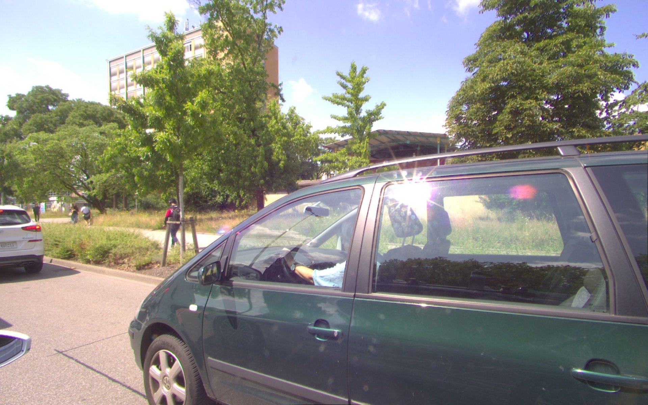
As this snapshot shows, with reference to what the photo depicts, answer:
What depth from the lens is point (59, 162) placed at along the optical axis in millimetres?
28932

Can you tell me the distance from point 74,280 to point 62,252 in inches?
143

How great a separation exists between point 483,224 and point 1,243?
9774 mm

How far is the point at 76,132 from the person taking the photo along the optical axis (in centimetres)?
2764

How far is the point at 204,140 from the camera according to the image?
8352 millimetres

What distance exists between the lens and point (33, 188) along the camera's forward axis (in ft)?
81.5

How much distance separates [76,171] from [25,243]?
78.6 ft

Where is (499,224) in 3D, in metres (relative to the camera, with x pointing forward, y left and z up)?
(1.33, -0.70, -0.06)

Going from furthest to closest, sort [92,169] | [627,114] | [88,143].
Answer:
[92,169] > [88,143] > [627,114]

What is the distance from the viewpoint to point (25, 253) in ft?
24.7

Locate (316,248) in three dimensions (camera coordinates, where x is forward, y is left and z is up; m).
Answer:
(3.47, 0.09, -0.41)

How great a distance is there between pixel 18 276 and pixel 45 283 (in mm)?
1278

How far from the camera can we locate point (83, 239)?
977cm

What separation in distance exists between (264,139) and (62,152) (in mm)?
20983

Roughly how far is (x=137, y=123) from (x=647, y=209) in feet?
26.5

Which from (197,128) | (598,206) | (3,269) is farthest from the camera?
(3,269)

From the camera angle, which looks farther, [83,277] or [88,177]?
[88,177]

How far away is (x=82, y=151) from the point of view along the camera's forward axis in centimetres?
2771

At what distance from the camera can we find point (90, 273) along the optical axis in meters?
8.06

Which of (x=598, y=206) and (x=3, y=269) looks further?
(x=3, y=269)

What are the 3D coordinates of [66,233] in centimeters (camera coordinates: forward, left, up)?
(1025, 799, -73)

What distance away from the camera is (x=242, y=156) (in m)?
19.1
